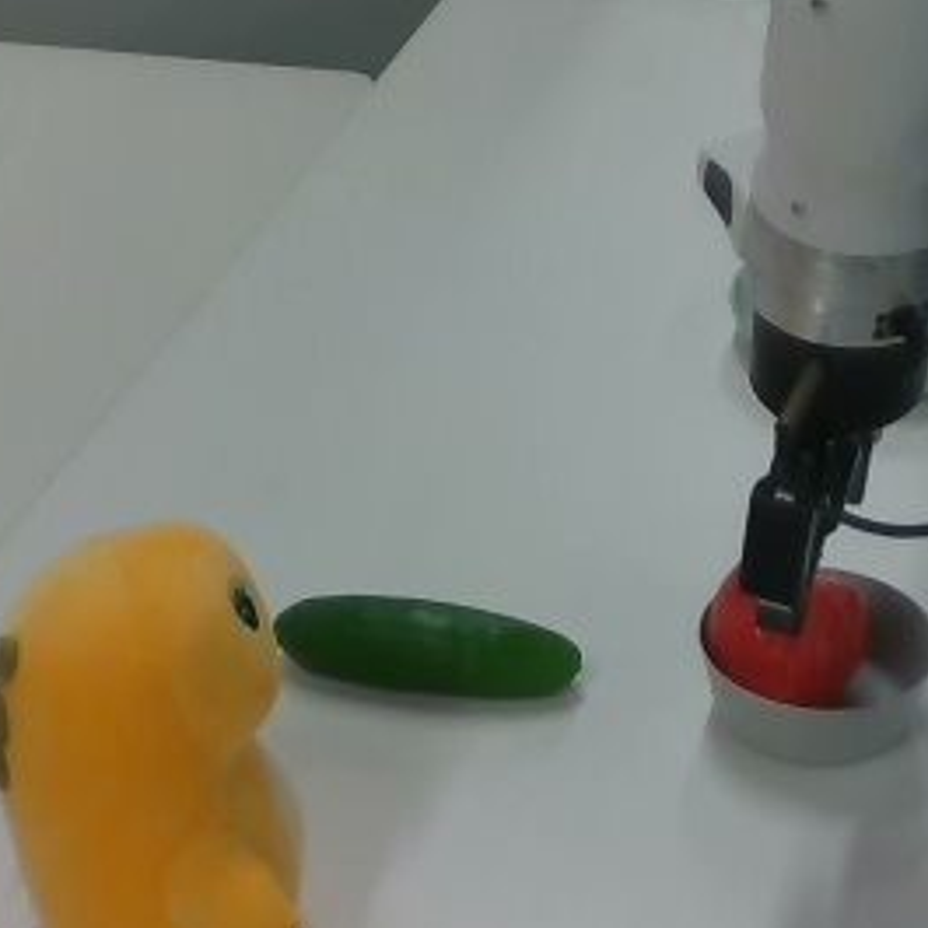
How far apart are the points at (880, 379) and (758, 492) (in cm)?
6.8
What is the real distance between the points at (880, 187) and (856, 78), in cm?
5.0
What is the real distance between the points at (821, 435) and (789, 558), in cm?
5.3
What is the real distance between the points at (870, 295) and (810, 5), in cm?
12.5
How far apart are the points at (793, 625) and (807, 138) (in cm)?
25.9
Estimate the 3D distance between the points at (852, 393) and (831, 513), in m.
0.07
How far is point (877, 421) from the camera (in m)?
0.89
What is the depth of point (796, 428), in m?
0.90
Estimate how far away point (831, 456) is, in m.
0.91
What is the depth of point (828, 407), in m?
0.88
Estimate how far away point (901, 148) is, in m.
0.78
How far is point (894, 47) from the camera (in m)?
0.75
